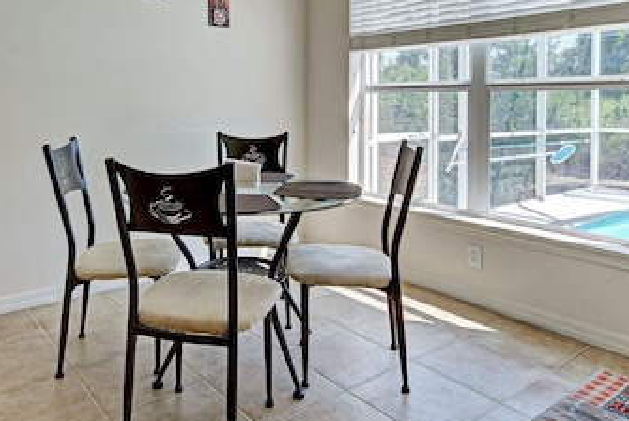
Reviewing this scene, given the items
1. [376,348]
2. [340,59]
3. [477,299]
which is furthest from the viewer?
[340,59]

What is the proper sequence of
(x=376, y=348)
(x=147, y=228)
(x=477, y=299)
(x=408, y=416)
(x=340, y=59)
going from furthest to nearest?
(x=340, y=59) → (x=477, y=299) → (x=376, y=348) → (x=408, y=416) → (x=147, y=228)

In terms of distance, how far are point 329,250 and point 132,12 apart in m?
1.92

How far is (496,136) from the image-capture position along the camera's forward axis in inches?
128

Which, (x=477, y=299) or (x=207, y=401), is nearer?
(x=207, y=401)

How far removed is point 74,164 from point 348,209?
6.95 ft

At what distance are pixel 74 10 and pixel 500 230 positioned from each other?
272 centimetres

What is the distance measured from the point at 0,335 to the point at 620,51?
11.0ft

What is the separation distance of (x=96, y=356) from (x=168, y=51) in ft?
6.16

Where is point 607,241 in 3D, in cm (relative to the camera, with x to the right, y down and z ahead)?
(140, 13, 287)

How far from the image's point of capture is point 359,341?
2870 mm

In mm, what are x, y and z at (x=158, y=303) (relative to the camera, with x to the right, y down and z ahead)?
(-540, 311, 1893)

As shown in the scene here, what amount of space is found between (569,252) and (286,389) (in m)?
1.58

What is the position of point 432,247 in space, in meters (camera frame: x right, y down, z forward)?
(0.71, 0.21, 3.56)

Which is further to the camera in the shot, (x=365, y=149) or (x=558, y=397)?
(x=365, y=149)

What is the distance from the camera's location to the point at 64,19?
9.65 ft

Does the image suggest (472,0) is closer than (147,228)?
No

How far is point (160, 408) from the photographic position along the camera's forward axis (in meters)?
2.20

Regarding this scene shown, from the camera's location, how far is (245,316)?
1.90 metres

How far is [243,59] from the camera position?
379 centimetres

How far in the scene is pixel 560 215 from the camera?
310 cm

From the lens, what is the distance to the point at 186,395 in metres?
2.31

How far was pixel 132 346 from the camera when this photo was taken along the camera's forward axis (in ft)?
6.10
